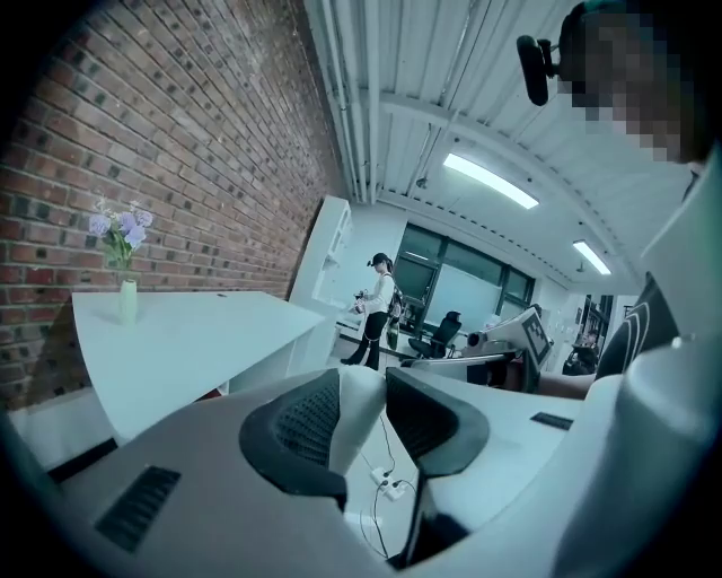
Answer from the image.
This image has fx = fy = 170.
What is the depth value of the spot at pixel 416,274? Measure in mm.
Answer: about 3551 millimeters
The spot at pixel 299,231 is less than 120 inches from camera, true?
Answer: yes
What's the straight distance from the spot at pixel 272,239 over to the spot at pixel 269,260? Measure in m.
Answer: about 0.189 meters
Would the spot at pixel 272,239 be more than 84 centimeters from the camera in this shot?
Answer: yes
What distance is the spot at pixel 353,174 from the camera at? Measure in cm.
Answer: about 239.4 centimeters
